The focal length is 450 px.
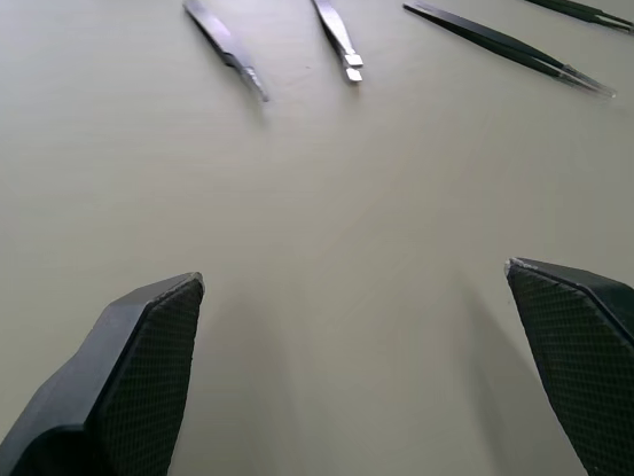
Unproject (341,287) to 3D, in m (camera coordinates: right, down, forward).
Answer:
(0.006, 0.013, 0.123)

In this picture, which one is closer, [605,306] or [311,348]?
[605,306]

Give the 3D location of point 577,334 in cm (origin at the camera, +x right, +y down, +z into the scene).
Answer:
(4.3, 1.6, 7.5)

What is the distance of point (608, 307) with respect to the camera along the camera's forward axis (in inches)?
2.70

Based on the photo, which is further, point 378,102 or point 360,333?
point 378,102

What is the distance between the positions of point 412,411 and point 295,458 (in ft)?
0.09

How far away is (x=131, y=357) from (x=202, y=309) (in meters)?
0.05

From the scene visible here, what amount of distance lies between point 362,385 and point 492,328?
3.7 centimetres

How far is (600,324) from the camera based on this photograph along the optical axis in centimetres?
6.9

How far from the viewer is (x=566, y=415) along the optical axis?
79mm

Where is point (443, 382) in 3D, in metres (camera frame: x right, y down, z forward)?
(0.030, 0.034, 0.107)

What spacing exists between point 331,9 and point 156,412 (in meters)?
0.23

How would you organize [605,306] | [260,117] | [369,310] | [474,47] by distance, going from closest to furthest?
[605,306], [369,310], [260,117], [474,47]

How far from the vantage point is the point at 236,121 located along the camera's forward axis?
0.578 feet

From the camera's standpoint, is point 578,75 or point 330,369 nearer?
point 330,369

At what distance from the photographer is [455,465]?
3.72 inches

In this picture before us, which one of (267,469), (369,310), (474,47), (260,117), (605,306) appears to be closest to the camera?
(605,306)

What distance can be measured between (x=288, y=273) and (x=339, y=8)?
192 mm

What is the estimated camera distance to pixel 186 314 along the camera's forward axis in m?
0.09

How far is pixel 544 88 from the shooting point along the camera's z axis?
0.680 feet

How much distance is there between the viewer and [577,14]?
10.39 inches

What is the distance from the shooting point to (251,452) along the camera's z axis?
0.09m

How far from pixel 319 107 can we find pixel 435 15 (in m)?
0.12
